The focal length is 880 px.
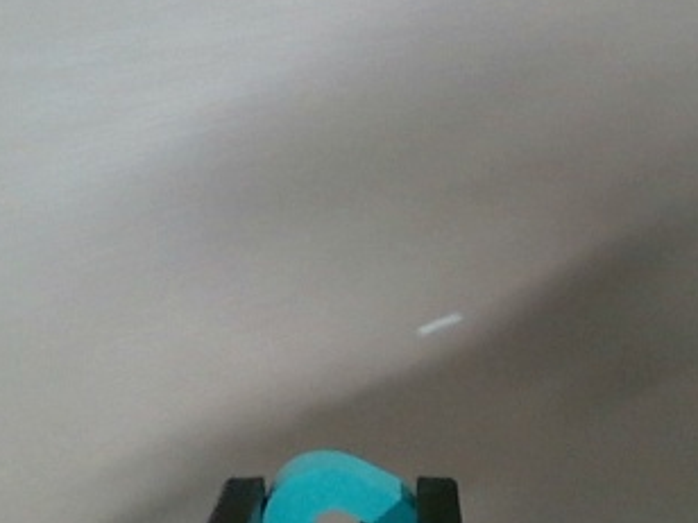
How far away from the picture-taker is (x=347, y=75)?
0.620 ft

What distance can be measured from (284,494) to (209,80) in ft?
0.30

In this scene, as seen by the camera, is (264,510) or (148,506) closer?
(264,510)

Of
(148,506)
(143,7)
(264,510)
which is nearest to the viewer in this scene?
(264,510)

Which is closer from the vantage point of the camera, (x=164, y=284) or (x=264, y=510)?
(x=264, y=510)

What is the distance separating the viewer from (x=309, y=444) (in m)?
0.21

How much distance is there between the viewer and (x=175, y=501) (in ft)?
0.69

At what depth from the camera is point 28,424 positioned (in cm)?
20.8

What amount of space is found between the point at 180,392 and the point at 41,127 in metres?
0.07

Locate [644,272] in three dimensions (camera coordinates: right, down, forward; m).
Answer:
(0.067, 0.002, 0.196)

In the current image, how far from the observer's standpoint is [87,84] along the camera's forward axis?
0.19m

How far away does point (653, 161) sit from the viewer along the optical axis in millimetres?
191

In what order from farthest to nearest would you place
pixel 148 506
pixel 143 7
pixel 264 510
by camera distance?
pixel 148 506, pixel 143 7, pixel 264 510

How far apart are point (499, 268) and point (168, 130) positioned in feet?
0.26

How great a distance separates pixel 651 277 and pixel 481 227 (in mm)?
41

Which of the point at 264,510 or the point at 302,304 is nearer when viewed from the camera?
the point at 264,510

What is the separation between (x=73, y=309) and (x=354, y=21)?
0.09 meters

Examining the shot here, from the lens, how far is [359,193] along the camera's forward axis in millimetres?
194

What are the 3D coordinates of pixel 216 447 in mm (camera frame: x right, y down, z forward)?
(-30, 42, 207)

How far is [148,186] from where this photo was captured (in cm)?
19.5

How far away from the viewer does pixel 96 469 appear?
0.687ft

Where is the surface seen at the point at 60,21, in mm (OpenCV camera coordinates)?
(-62, -52, 188)
